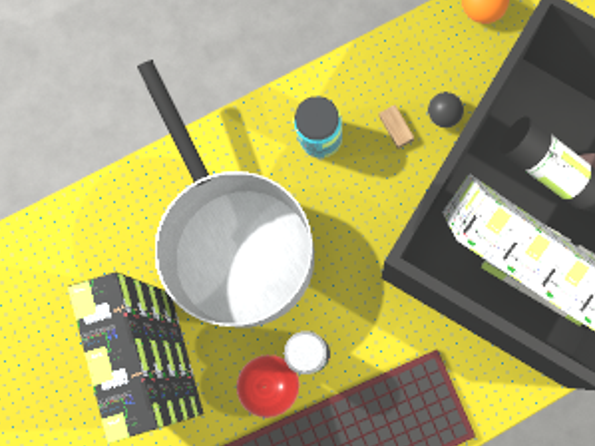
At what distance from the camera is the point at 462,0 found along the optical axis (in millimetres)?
1346

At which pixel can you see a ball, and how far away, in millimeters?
[446, 110], 1310 millimeters

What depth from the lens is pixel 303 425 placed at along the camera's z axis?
129.3 cm

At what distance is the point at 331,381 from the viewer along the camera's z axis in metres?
1.316

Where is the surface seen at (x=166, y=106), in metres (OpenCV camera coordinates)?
(-0.167, -0.150, 1.252)

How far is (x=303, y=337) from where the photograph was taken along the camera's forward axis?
1.194 meters

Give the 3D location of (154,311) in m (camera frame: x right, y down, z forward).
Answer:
(-0.173, 0.108, 1.198)

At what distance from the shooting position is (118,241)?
1.367 meters

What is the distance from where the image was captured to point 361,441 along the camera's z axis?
1.284 metres

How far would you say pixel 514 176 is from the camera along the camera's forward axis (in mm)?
1337

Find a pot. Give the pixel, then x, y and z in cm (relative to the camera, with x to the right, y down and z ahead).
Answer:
(229,237), at (-9.3, 2.1, 135.2)

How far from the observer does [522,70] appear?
1.360 metres
